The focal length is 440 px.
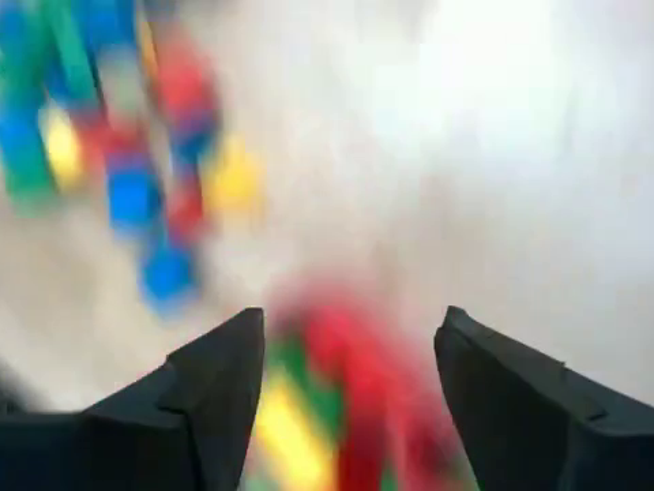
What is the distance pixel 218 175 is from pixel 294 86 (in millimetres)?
73

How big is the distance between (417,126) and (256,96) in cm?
10.3

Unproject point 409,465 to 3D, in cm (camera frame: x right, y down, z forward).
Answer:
(4.6, 12.4, 24.8)

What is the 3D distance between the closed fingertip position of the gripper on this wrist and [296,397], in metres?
0.156

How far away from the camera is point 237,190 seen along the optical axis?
0.905 ft

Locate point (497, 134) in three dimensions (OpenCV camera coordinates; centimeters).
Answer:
(9.7, -6.3, 25.2)

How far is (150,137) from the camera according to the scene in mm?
292

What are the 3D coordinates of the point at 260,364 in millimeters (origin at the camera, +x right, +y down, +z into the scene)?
(-15, 27, 98)

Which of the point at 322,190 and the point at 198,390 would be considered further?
the point at 322,190

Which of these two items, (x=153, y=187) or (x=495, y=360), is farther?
(x=153, y=187)

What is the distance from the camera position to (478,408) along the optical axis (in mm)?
85

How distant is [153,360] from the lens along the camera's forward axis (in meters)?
0.317

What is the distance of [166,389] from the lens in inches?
2.48

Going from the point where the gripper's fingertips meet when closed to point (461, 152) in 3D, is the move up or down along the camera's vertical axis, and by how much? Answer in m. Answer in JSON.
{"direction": "up", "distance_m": 0.073}

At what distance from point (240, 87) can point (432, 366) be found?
21.4 cm

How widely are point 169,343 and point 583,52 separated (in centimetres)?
31.4

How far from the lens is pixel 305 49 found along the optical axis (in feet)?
0.887

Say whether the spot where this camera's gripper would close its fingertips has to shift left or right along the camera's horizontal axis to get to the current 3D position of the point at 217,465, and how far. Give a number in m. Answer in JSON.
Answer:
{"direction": "left", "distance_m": 0.024}

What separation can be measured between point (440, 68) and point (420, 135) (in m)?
0.039

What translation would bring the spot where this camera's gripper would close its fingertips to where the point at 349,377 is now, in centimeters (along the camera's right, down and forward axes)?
(0.6, 5.5, 13.9)

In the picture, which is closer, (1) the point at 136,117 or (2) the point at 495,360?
(2) the point at 495,360

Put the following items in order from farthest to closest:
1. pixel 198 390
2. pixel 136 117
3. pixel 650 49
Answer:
pixel 136 117 → pixel 650 49 → pixel 198 390

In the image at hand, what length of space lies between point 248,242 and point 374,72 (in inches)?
5.19

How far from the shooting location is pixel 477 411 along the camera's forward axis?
8.5 cm

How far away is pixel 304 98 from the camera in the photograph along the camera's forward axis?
0.274 m

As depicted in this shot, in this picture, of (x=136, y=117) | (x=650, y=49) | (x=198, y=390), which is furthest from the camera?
(x=136, y=117)

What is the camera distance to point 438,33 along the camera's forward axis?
25.3cm
